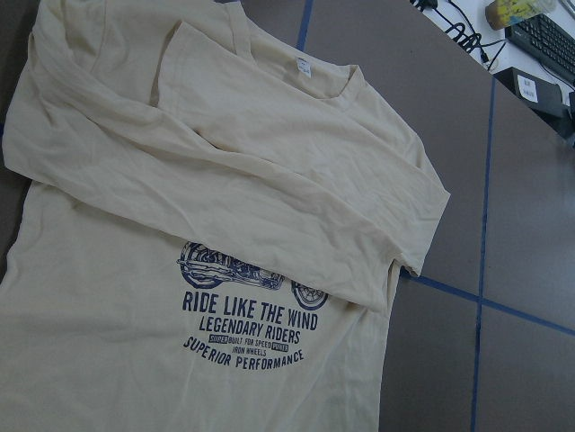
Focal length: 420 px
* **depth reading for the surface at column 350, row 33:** 54.0cm.
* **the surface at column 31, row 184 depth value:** 30.9cm.
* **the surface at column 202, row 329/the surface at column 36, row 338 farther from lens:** The surface at column 202, row 329.
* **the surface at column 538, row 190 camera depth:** 79.9cm.
